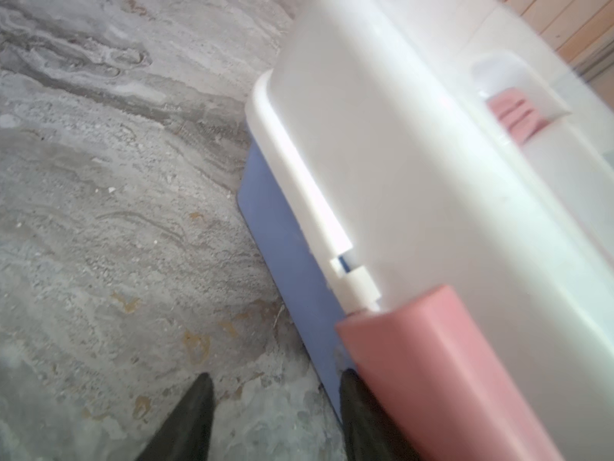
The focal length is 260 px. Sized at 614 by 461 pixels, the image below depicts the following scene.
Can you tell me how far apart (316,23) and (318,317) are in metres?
0.112

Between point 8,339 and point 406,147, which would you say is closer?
point 406,147

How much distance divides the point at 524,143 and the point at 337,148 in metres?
0.069

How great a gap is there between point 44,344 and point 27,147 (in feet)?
0.359

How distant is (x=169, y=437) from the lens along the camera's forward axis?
0.198ft

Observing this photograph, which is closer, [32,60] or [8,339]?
[8,339]

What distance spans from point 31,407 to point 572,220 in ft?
0.640

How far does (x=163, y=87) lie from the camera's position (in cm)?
19.7

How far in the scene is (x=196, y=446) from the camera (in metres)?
0.071

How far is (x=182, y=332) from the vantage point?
13.2 cm

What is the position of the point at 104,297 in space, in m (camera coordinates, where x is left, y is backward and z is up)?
(0.106, -0.122, -0.032)

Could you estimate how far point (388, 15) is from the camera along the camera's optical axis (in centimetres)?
7.9

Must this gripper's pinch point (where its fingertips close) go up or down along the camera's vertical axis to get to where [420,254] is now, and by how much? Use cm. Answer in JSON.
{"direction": "up", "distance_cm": 4.7}

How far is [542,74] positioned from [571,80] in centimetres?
2.9

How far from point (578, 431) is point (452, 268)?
38 millimetres

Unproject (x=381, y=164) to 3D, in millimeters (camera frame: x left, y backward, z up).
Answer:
(-21, -80, 18)

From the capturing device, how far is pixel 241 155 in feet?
0.661

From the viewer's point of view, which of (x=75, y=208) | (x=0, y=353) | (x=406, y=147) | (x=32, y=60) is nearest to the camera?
(x=406, y=147)

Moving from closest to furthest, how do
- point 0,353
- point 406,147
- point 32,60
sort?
1. point 406,147
2. point 0,353
3. point 32,60

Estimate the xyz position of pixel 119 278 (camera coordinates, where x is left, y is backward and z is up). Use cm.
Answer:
(10.2, -12.9, -2.4)

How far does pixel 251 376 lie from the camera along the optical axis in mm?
138

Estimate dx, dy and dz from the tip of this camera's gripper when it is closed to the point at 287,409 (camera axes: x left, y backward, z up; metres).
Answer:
(0.000, -0.047, -0.038)

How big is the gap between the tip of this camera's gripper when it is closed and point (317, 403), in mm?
70

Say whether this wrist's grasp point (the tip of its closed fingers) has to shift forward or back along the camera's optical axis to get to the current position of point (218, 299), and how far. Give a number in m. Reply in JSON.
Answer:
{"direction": "forward", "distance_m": 0.055}

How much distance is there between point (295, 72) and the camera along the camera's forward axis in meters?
0.098

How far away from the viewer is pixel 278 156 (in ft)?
0.353

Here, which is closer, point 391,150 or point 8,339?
point 391,150
